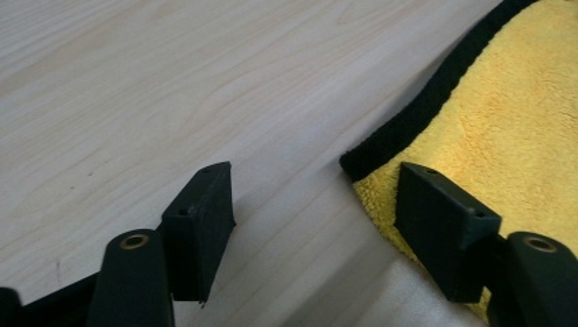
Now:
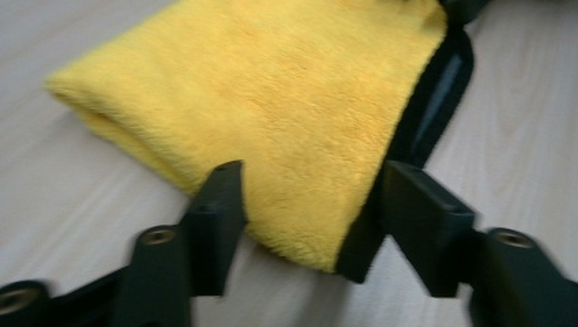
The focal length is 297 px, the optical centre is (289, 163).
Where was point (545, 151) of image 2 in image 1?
out of view
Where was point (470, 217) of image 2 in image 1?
on the gripper
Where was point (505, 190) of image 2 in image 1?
out of view
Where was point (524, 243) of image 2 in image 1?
on the gripper
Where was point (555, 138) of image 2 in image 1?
out of view
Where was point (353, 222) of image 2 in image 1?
out of view
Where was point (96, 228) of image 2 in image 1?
out of view
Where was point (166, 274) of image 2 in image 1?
on the gripper
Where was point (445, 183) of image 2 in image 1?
out of view
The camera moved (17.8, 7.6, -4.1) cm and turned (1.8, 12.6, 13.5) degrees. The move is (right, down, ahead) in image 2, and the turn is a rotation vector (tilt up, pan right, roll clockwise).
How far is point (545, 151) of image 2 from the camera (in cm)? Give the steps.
In image 1: out of view, so can't triangulate
Depth by eye ≈ 16.2 cm
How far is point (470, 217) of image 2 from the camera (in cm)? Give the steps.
In image 1: it moves with the camera, so can't triangulate
Depth by eye ≈ 6.7 cm
